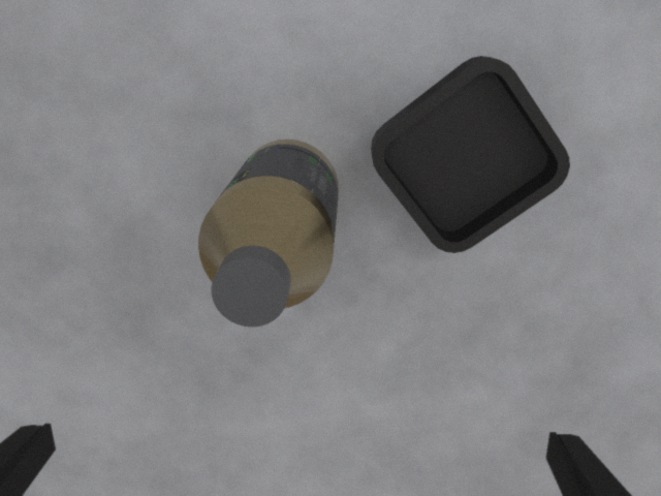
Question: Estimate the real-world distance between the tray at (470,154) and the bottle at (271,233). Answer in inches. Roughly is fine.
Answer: Estimated: 6 inches.

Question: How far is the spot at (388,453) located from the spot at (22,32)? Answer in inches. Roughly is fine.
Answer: Approximately 15 inches.

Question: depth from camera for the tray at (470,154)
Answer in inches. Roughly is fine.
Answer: I'd say 14 inches.

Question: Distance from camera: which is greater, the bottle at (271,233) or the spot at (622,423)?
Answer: The spot at (622,423) is further.

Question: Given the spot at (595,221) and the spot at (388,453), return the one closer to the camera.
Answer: The spot at (595,221) is nearer.

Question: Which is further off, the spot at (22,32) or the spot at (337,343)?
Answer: I think the spot at (337,343).

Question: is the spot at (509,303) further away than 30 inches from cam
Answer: no

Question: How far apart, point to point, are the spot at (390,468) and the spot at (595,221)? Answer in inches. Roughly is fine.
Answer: About 9 inches, straight-line.

